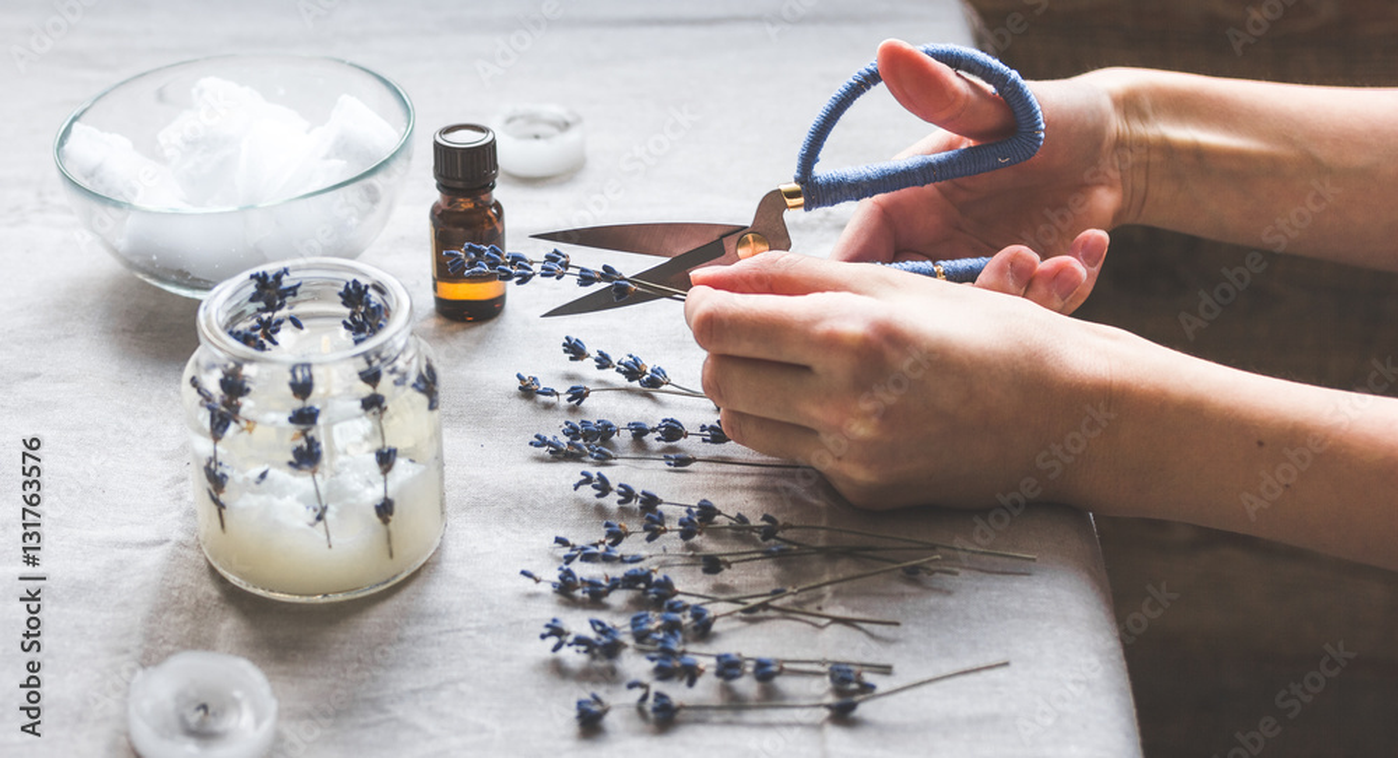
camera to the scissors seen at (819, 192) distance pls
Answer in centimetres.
56.8 centimetres
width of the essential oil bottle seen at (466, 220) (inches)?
1.0 inches
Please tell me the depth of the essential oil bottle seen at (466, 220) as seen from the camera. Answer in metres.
0.581 metres
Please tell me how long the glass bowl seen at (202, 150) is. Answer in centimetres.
12.4 centimetres
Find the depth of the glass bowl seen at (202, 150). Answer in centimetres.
57.9 centimetres
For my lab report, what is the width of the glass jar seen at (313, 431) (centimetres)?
7.2 centimetres
